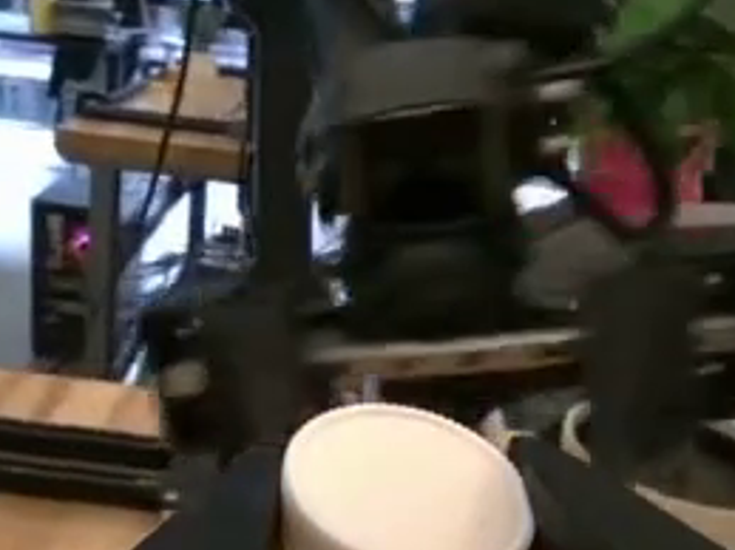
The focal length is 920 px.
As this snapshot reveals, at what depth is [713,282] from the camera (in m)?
0.265

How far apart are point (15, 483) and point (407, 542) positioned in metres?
0.613

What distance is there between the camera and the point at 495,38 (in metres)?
0.310

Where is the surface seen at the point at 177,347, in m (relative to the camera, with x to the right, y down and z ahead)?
(-0.059, 0.022, 0.279)

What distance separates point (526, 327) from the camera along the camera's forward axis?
0.279 metres

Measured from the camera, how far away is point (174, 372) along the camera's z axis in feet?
0.926

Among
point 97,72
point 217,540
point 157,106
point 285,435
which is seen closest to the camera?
point 217,540

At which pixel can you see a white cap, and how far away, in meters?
(401, 511), 0.091 meters

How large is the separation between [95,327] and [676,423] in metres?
2.092

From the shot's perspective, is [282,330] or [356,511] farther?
[282,330]

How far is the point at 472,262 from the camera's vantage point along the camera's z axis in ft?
0.917

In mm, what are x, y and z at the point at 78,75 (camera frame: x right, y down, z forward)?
(-1213, -832, 3805)

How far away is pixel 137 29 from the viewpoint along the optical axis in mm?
3844

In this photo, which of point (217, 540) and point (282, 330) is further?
point (282, 330)

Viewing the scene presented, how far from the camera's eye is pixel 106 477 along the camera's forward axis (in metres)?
0.642

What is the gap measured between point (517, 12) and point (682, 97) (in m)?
0.131

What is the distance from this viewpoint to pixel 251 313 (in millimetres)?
265

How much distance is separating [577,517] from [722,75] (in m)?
0.354
